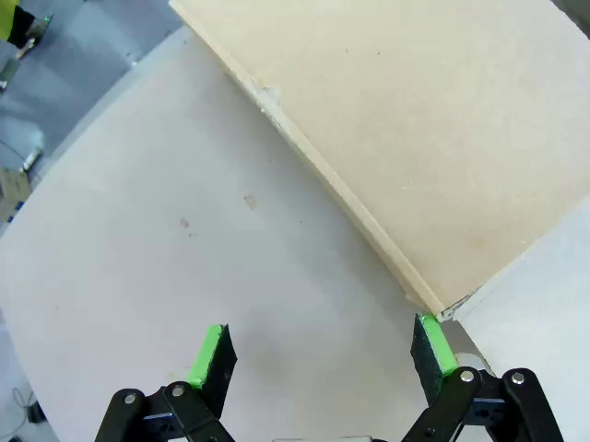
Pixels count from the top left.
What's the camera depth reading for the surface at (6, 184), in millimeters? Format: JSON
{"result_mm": 1259}
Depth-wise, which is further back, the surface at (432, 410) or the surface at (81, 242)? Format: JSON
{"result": "surface at (81, 242)"}
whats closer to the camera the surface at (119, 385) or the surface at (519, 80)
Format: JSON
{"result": "surface at (519, 80)"}
